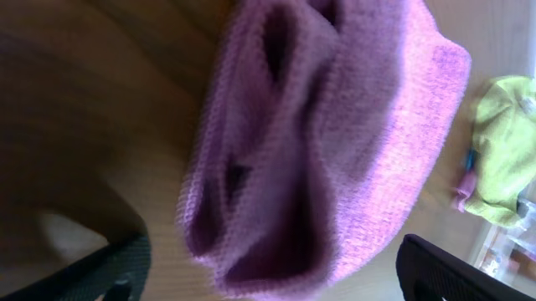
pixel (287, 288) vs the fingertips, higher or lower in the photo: Lower.
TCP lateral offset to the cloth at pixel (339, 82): 2.0 cm right.
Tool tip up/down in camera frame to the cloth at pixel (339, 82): Up.
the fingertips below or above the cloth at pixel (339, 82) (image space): Below.
